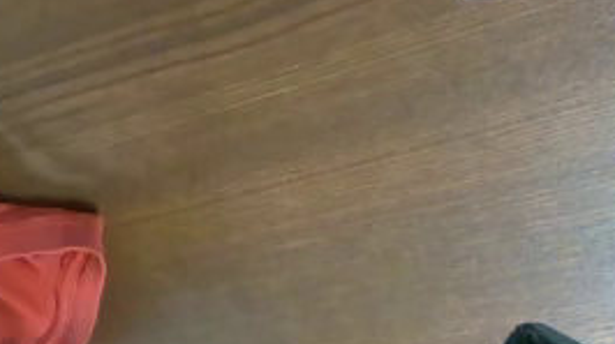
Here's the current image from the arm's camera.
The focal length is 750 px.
From the viewpoint of this photo, the spot at (112, 47) is 0.382 m away.
The depth of the spot at (560, 324) is 0.392 m.
The distance between the lens and the spot at (255, 121) is 0.384 m.
Judging by eye, the spot at (28, 303) is 0.388 m from the camera.
The spot at (28, 303) and the spot at (47, 340) sit about 0.022 m from each other.
Measured from the camera, the spot at (47, 340) is 0.393 m away.
